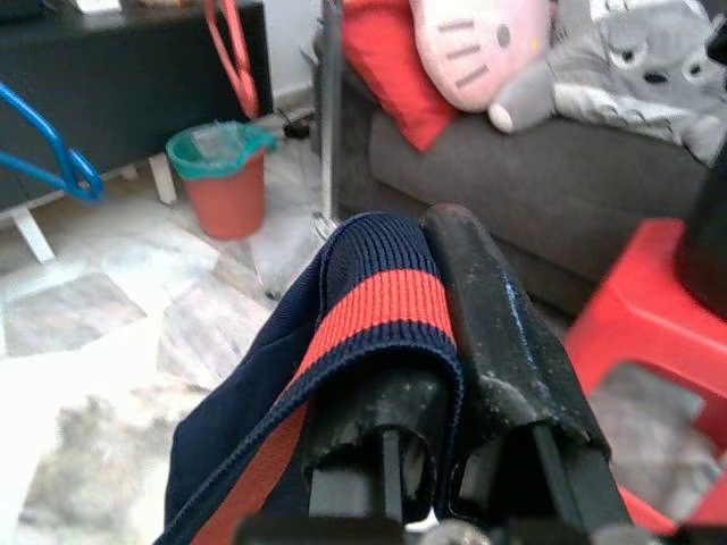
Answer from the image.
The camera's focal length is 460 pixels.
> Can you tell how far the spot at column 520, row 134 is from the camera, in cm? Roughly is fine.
95 cm
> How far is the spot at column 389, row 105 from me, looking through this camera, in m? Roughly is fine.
1.01 m
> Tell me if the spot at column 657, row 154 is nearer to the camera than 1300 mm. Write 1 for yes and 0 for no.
1
